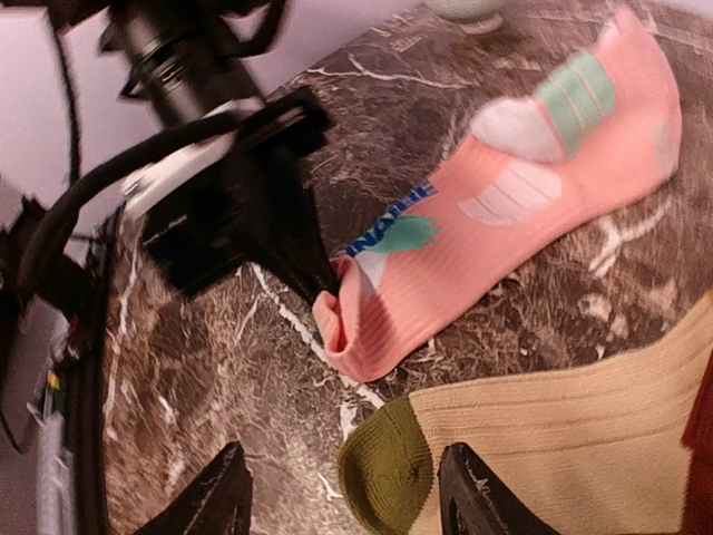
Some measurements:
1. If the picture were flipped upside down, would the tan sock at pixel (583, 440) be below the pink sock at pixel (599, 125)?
No.
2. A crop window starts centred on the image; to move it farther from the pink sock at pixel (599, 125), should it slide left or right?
Left.
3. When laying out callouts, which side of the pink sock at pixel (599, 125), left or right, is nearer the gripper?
Left.
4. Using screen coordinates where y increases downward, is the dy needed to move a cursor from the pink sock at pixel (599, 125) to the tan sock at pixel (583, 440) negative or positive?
Positive.
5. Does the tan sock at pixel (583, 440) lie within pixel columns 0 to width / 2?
No.
